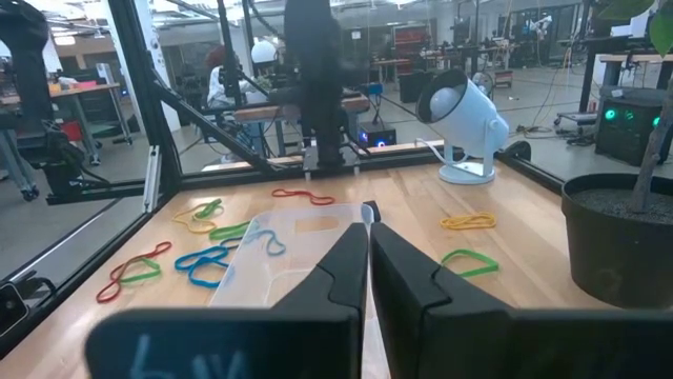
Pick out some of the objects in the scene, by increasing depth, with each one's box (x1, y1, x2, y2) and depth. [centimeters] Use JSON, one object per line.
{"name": "potted plant", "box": [562, 0, 673, 308], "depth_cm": 28.3}
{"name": "green rubber band", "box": [441, 250, 499, 278], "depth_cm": 39.9}
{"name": "clear plastic container", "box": [210, 204, 389, 379], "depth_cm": 41.9}
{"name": "wooden table", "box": [0, 163, 608, 378], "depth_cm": 43.8}
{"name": "red rubber band", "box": [96, 241, 172, 304], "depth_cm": 45.6}
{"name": "blue rubber band", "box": [175, 245, 229, 288], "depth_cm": 46.7}
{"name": "yellow rubber band", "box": [440, 212, 496, 230], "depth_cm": 50.9}
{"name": "green rubber band", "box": [209, 221, 250, 241], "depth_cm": 54.4}
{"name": "white lamp", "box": [416, 69, 509, 184], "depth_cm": 58.6}
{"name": "green rubber band", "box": [193, 199, 223, 219], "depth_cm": 65.8}
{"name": "red rubber band", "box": [271, 188, 335, 206], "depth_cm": 69.5}

